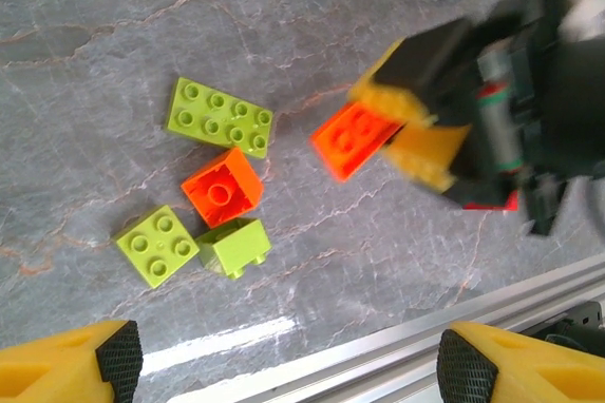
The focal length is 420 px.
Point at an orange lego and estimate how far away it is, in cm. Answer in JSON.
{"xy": [224, 190], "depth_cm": 23.6}
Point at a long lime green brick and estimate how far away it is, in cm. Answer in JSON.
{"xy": [208, 116], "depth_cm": 24.3}
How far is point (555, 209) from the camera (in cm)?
19.3
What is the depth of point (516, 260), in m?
0.430
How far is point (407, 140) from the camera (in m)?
0.235
